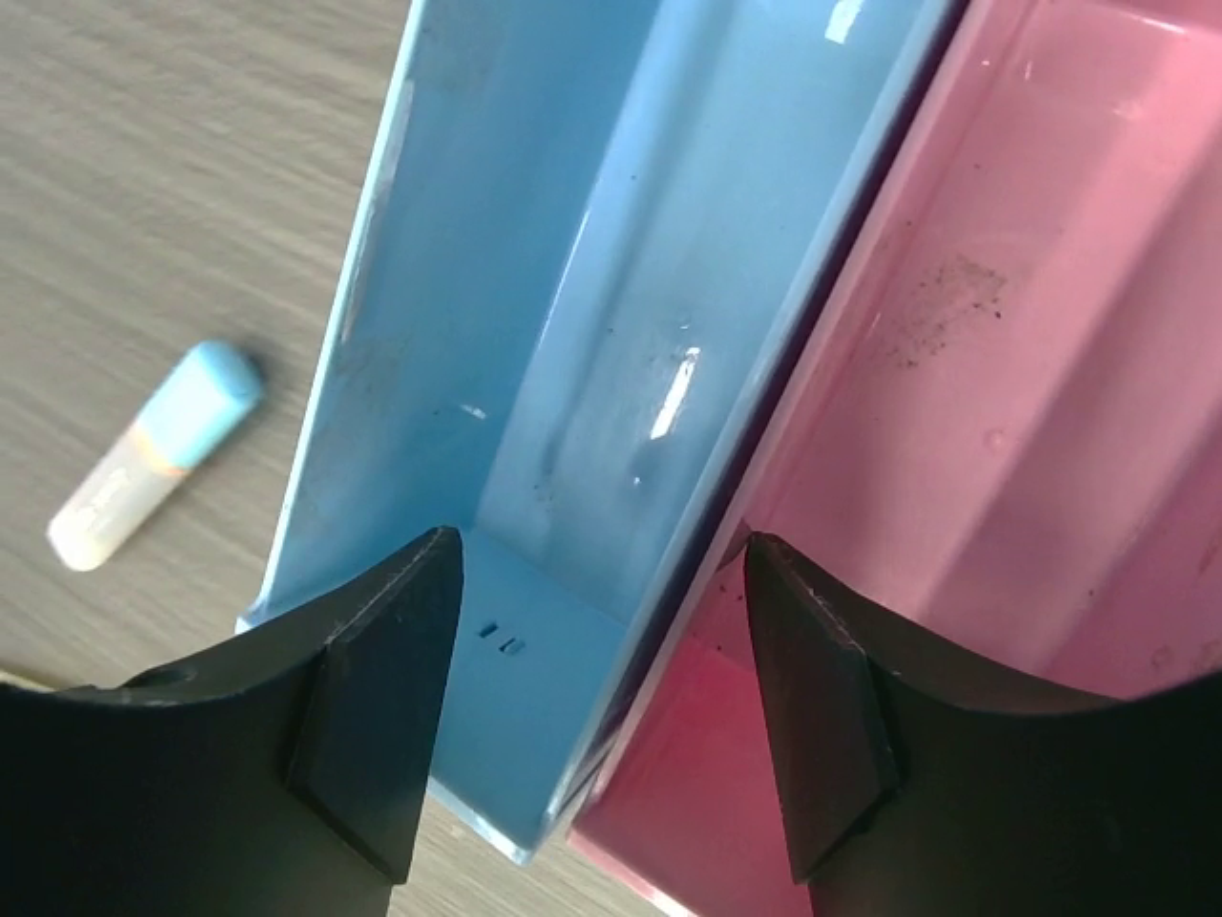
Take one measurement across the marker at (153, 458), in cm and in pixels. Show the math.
True size ≈ 2.3 cm
Opposite edges: (125, 433), (180, 483)
Size in the image = √((180 − 125)² + (483 − 433)²) = 74 px
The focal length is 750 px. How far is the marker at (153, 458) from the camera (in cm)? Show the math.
Depth = focal length × true size ÷ size in the image = 750 × 2.3 ÷ 74 = 23.3 cm
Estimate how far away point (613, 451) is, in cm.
18.9
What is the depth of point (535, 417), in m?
0.195
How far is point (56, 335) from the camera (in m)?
0.260
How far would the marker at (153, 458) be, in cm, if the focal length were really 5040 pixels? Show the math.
Depth = focal length × true size ÷ size in the image = 5040 × 2.3 ÷ 74 = 156.6 cm
